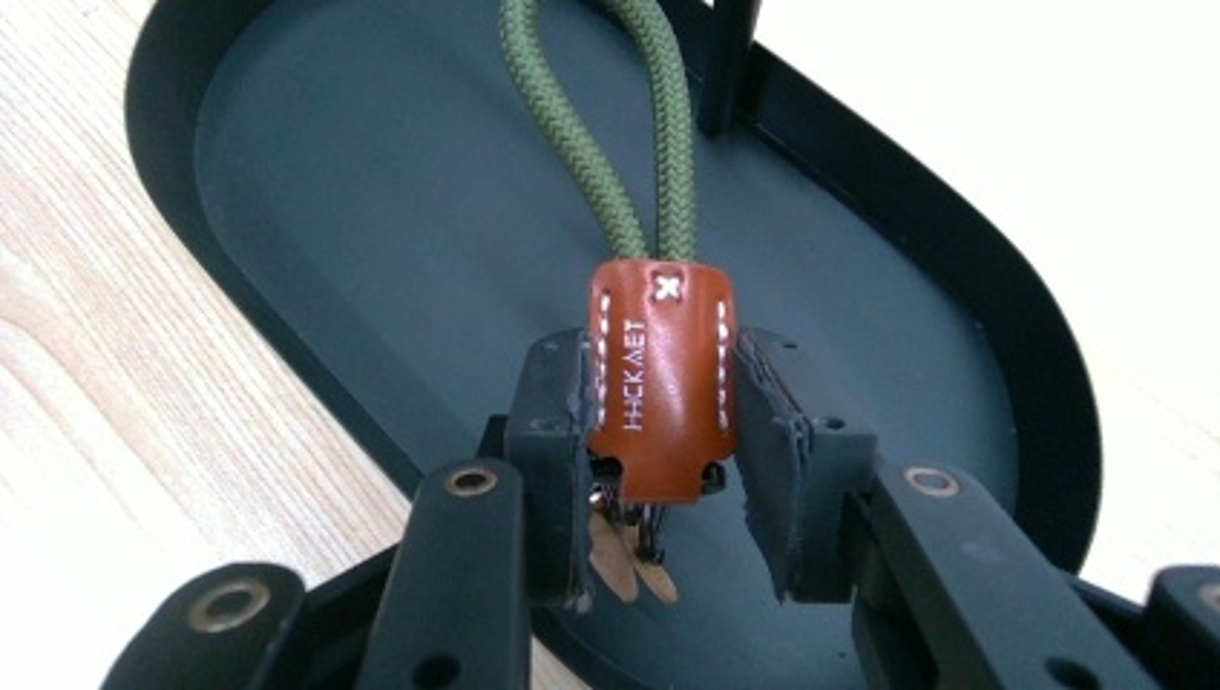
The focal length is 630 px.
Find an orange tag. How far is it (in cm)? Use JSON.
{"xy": [663, 317], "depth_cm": 10.0}
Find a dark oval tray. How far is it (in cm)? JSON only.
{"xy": [358, 182], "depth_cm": 20.4}
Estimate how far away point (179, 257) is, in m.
0.198
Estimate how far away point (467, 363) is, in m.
0.185
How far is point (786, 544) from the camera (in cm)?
7.8
